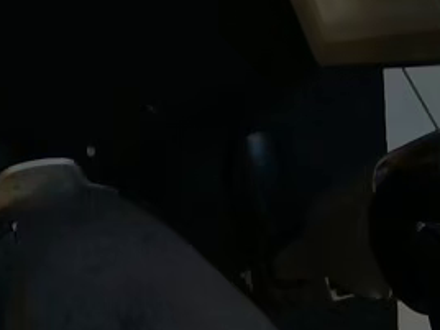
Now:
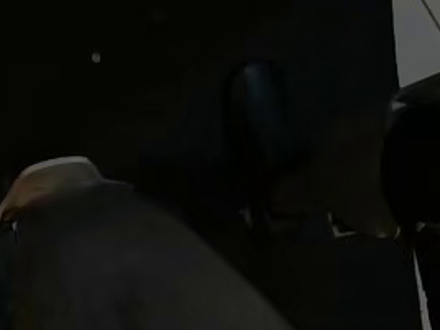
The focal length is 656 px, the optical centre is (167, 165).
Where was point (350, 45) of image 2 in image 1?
[343, 142]
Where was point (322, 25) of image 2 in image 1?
[316, 124]
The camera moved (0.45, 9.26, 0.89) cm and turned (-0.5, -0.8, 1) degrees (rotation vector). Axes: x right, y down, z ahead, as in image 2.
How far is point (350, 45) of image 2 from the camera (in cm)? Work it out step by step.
In image 1: (343, 142)
Lens distortion: small
Corrected for the turn = (343, 142) rotated by (0.5, 0.8, -1) degrees = (352, 133)
Parallax in y = 133 - 45 = 88 px
Pixels from centre = 133 - 165 = -32 px
Depth = (focal length * move down - pixels from centre * move ahead) / parallax = (656 * 9.26 - (-32) * 0.89) / 88 = (6074.56 - (-28.48)) / 88 = 6103.04 / 88 = 69.4 cm
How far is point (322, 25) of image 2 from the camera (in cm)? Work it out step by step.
In image 1: (316, 124)
Lens distortion: small
Corrected for the turn = (316, 124) rotated by (0.5, 0.8, -1) degrees = (325, 115)
Parallax in y = 115 - 25 = 90 px
Pixels from centre = 115 - 165 = -50 px
Depth = (focal length * move down - pixels from centre * move ahead) / parallax = (656 * 9.26 - (-50) * 0.89) / 90 = (6074.56 - (-44.5)) / 90 = 6119.06 / 90 = 68.0 cm
